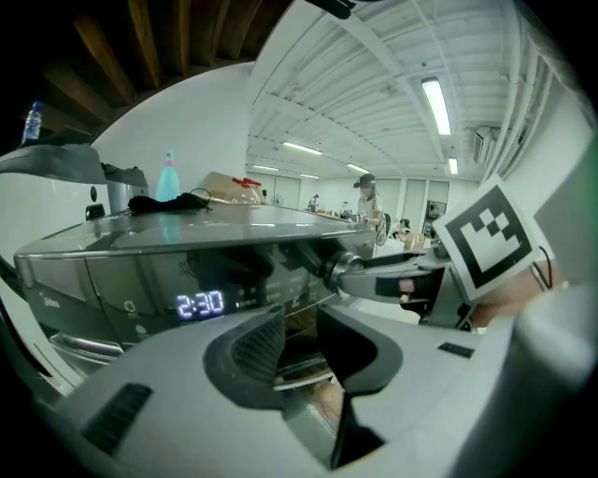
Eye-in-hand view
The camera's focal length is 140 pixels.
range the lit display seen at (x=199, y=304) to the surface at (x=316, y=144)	181.3 inches
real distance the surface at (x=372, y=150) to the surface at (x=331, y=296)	179.8 inches
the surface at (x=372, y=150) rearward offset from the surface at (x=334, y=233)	127.2 inches
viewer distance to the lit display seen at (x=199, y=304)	3.9 inches
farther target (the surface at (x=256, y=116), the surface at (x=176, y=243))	the surface at (x=256, y=116)
